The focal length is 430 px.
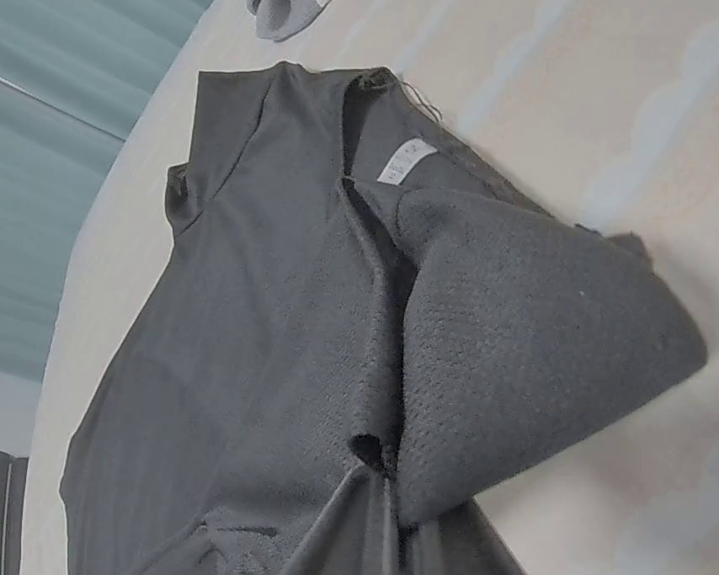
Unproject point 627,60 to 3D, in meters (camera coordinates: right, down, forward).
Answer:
(0.094, -0.078, 0.122)

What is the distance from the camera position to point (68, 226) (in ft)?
5.545

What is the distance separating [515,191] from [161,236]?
1.414 feet

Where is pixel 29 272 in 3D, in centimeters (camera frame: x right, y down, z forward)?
(-155.3, -3.5, 177.6)

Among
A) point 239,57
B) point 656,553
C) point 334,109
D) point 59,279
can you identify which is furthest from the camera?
point 59,279

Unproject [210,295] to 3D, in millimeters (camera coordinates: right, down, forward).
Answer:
(-101, 6, 290)

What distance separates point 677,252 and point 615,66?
7.4 cm

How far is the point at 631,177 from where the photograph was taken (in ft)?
0.377

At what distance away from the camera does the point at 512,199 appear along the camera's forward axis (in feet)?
0.466

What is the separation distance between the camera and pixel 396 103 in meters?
0.203

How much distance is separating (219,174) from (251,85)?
7.7 cm

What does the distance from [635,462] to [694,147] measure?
0.293ft

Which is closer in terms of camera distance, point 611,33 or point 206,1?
point 611,33

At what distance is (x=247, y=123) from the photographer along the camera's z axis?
0.319m

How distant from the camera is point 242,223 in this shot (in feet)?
0.928

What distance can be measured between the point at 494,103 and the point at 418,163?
4.1 cm

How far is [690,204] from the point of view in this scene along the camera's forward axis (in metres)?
0.099

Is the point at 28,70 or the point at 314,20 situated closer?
the point at 314,20

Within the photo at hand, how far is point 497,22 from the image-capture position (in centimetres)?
17.7

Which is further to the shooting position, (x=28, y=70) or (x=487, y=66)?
(x=28, y=70)

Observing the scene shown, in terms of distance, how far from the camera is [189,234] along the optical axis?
1.181 feet

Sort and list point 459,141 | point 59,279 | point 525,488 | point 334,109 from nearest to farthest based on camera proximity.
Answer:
point 525,488
point 459,141
point 334,109
point 59,279

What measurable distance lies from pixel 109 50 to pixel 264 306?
1582 mm
